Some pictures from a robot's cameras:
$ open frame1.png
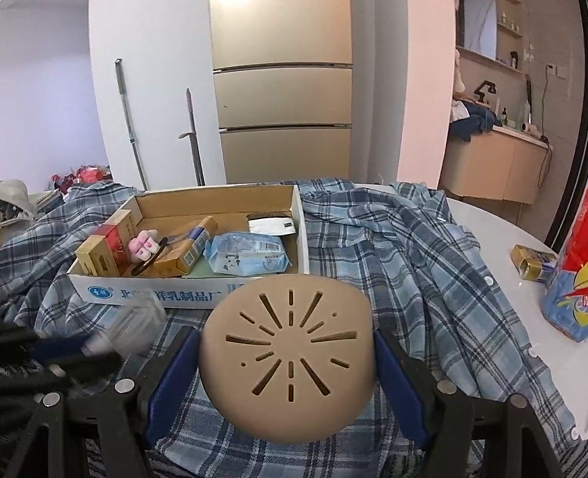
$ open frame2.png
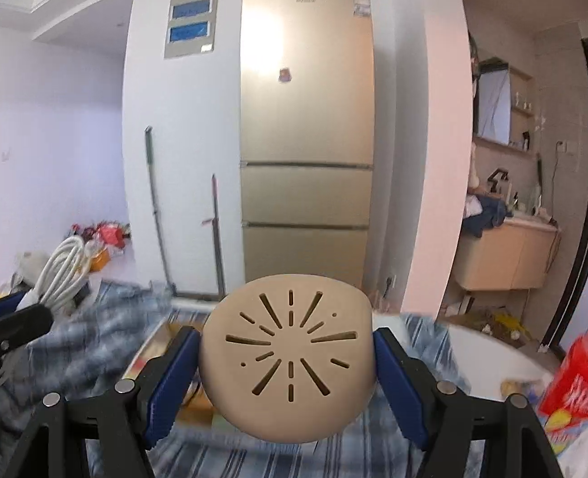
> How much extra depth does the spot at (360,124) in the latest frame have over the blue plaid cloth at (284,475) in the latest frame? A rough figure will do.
76cm
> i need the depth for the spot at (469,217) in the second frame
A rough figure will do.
114cm
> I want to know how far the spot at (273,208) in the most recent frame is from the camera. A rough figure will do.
109cm
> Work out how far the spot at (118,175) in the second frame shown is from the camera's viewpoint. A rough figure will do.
297cm
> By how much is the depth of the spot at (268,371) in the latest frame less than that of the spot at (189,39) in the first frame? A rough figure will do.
105cm
